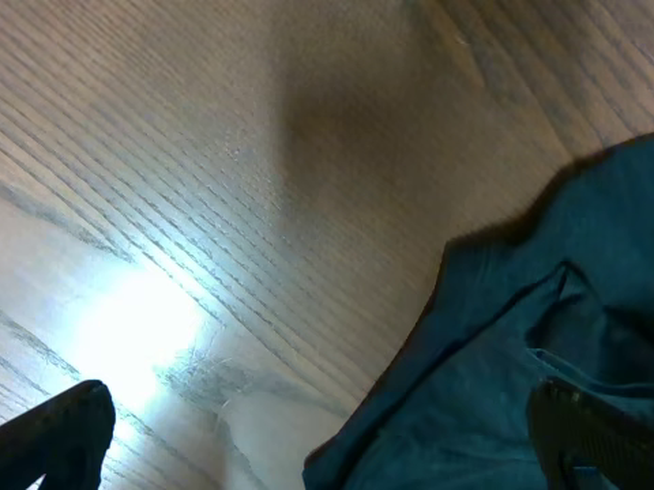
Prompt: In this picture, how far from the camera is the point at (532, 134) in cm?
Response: 23.4 centimeters

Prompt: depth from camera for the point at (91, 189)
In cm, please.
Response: 21.5 centimeters

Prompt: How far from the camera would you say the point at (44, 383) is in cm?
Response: 23.0 centimeters

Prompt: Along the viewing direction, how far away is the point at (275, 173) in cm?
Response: 22.3 centimeters

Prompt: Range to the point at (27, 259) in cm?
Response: 21.8 centimeters

